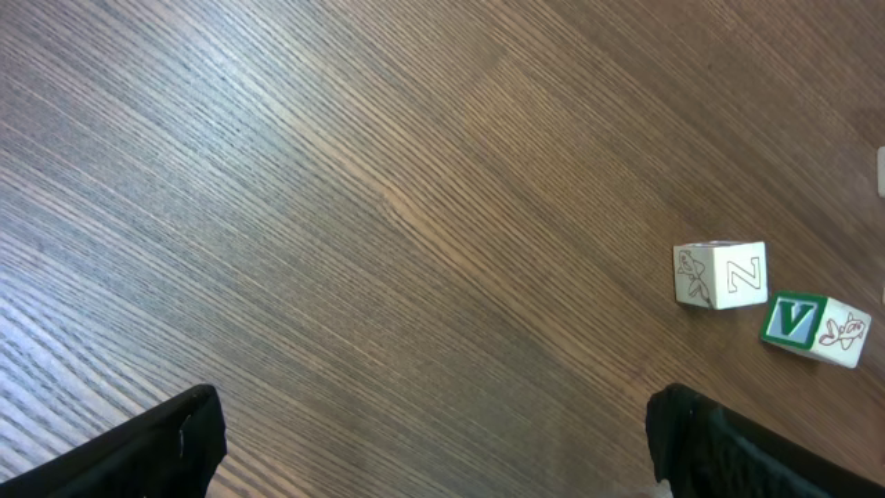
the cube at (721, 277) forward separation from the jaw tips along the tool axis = 5 inches
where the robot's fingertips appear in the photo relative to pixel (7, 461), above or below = above
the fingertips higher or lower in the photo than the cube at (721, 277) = lower
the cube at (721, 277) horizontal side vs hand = right
